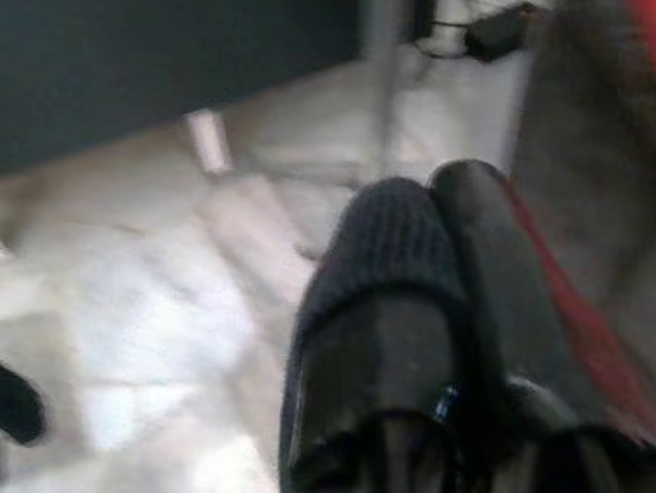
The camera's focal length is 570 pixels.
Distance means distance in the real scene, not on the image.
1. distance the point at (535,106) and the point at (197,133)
My estimate is 57.1 centimetres.
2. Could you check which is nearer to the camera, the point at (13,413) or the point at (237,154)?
It's the point at (13,413).
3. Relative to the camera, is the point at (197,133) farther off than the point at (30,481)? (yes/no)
yes
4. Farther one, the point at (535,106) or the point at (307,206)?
That's the point at (307,206).
